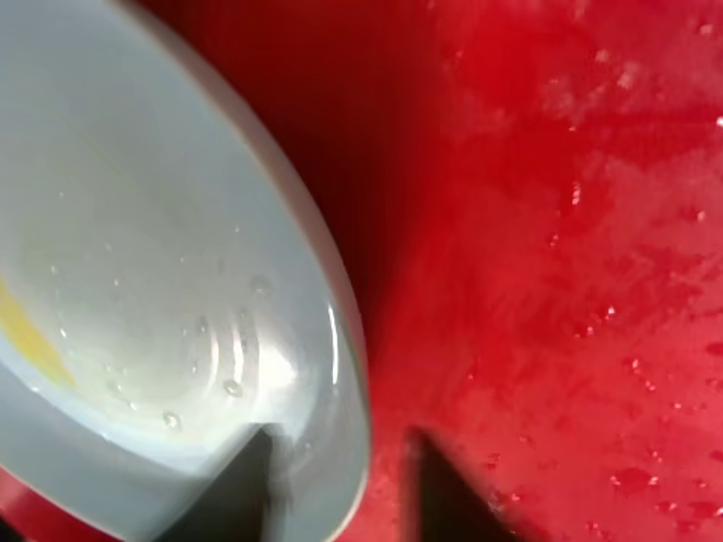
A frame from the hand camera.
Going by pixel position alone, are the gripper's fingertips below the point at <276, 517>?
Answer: no
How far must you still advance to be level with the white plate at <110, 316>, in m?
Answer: 0.053 m
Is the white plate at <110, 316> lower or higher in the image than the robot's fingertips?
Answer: higher
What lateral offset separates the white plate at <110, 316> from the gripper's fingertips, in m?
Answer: 0.068 m to the left
